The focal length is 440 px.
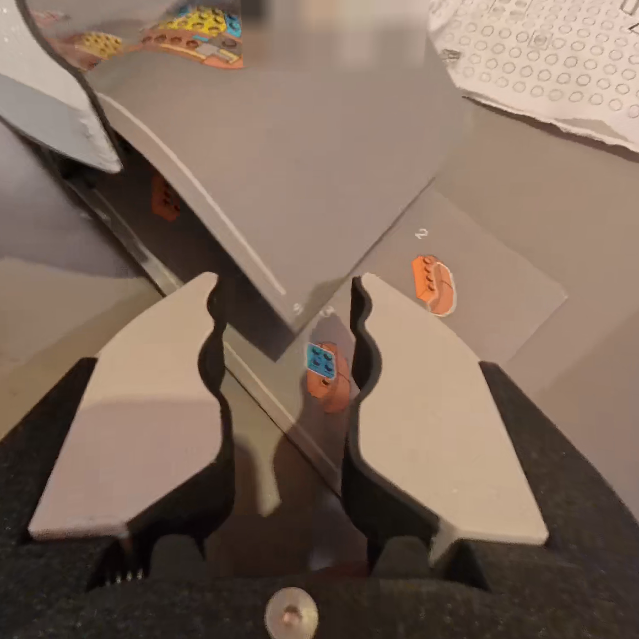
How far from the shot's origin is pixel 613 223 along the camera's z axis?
0.212m

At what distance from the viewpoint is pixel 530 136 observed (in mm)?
232

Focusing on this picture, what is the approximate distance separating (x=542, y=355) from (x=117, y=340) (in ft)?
0.519

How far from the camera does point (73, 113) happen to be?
0.328ft

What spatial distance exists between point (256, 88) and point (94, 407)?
9.7 centimetres

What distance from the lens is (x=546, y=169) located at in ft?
0.731

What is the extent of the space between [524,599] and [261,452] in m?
0.112

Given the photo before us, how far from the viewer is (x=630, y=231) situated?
211 millimetres

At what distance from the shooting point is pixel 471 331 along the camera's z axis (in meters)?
0.183

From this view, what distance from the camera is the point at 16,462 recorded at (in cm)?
6.8

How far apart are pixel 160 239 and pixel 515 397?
15.5 centimetres

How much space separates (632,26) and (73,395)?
302mm

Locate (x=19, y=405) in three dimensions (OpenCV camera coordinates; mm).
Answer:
(-112, 31, 157)

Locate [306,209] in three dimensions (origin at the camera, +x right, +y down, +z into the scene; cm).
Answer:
(-0.5, -3.3, 13.1)

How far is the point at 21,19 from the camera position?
8.8 centimetres

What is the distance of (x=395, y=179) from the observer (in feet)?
0.507

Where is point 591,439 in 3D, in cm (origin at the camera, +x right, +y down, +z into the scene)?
(9.8, 4.3, 17.0)
